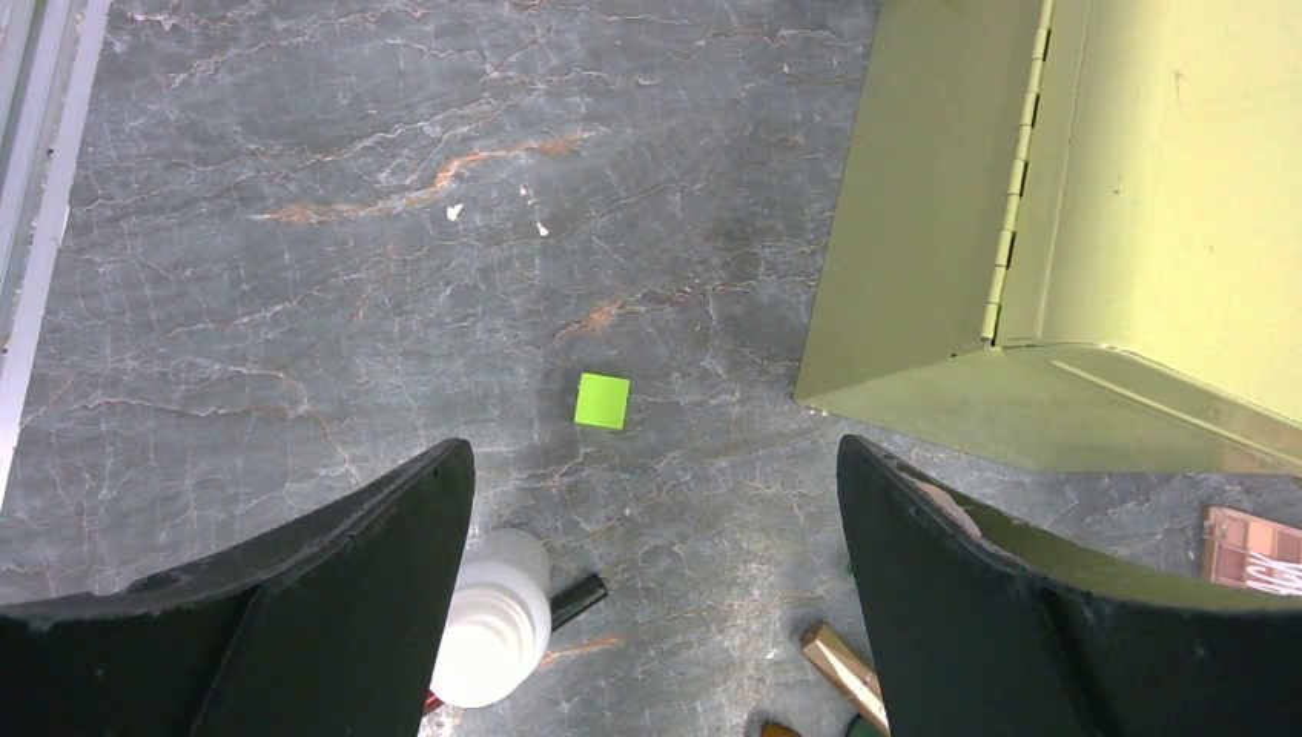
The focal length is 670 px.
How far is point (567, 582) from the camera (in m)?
0.337
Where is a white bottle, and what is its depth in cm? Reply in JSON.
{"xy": [492, 636], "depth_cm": 18.9}
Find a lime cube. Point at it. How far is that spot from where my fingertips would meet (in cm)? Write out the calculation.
Where the fingertips would meet: at (652, 453), depth ≈ 14.9 cm
Lime cube: at (602, 401), depth ≈ 32.8 cm
Ahead = object depth - fingertip depth = 32.8 - 14.9 = 17.9 cm
Right of the fingertips ≈ -2.7 cm
Down from the fingertips ≈ -0.3 cm
Distance = sqrt(ahead^2 + right^2 + down^2) = sqrt(17.9^2 + (-2.7)^2 + (-0.3)^2) = 18.1 cm
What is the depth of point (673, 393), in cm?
35.9
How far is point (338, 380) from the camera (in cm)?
33.3
